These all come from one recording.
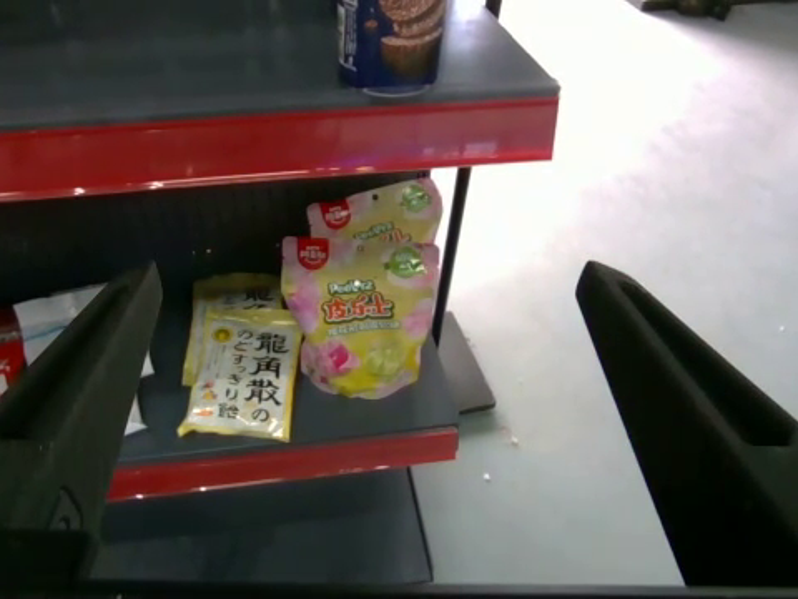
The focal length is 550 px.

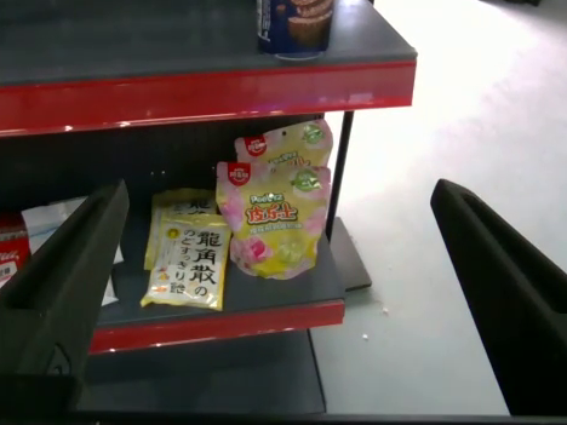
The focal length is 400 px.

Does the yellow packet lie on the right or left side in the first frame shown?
Left.
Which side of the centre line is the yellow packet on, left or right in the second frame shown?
Left.
